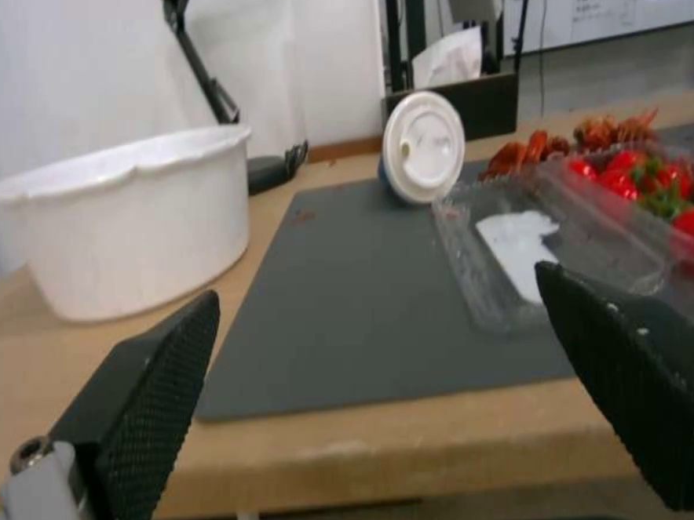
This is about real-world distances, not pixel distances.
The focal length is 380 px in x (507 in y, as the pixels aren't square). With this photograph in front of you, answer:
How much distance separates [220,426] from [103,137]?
0.804 meters

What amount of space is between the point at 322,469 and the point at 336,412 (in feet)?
0.081

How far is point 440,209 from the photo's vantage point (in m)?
0.376

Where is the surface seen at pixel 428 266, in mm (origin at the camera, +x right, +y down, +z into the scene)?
(64, 4, 307)

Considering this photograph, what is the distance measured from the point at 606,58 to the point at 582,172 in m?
2.949

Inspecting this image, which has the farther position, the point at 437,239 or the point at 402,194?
the point at 402,194

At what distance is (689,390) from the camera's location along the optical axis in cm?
6.9

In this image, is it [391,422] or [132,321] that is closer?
[391,422]

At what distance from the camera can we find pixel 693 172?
31.2 centimetres

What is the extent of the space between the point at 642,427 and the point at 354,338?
6.80 inches

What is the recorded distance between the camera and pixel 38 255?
0.293 metres

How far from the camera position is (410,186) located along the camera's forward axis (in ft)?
1.351

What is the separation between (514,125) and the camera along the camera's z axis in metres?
0.683

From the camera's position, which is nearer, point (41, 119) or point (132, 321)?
point (132, 321)

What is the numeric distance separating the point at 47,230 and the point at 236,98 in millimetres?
549

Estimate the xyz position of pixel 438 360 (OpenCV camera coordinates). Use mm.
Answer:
(50, 42, 213)

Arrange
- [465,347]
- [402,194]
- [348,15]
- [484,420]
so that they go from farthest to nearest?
[348,15] > [402,194] > [465,347] > [484,420]

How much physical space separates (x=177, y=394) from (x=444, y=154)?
14.44 inches

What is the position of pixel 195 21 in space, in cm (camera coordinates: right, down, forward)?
(-29.7, -35.2, 74.1)

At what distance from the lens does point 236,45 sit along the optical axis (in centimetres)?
75.1

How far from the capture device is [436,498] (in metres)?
0.174

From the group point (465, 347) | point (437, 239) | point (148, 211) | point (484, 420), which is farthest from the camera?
point (437, 239)

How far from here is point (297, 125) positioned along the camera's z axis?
78.1 centimetres
